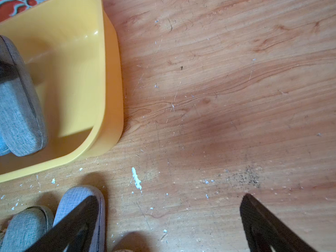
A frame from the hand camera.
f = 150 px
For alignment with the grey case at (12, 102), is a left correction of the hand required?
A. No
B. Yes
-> B
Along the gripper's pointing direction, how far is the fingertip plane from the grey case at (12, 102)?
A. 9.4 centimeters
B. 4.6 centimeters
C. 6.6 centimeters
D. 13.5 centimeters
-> D
